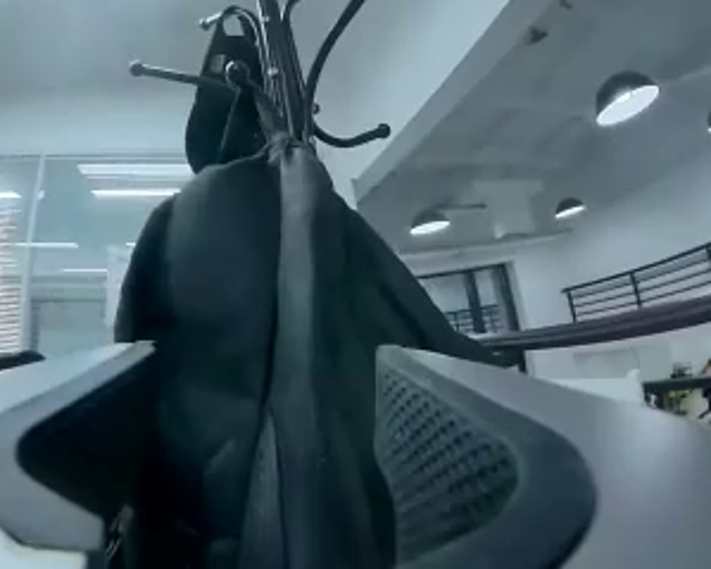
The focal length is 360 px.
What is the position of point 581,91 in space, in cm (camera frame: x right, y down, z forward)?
(269.7, -196.3, 358.2)

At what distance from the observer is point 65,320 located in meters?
1.737

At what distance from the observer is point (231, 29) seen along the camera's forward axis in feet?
1.482

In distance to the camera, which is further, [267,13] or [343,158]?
[343,158]

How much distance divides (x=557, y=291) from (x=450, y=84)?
632.4cm

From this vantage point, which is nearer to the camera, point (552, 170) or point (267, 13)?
point (267, 13)

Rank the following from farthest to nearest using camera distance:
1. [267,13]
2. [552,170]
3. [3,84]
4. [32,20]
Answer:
1. [552,170]
2. [3,84]
3. [32,20]
4. [267,13]

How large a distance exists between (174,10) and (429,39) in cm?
174.5

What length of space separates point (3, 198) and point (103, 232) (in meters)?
0.782

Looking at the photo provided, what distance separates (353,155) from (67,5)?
2.348 metres

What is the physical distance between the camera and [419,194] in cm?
461.2

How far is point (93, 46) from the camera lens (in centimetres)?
171.8

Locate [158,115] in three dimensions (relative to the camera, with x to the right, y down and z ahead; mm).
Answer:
(-1387, -1167, 2096)

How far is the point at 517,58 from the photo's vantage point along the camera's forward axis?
2.993 meters

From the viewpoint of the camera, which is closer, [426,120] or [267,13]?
[267,13]

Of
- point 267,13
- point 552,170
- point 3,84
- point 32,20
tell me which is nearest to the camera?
point 267,13

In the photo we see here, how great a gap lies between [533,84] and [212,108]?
13.429ft

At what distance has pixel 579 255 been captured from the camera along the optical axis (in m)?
6.434

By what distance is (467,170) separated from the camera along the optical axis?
4836mm

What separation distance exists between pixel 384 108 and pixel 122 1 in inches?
76.27

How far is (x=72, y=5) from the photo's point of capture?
1.401 m

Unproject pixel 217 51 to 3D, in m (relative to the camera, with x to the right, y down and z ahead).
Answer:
(-0.206, -0.363, 0.455)

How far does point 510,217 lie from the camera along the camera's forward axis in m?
5.444
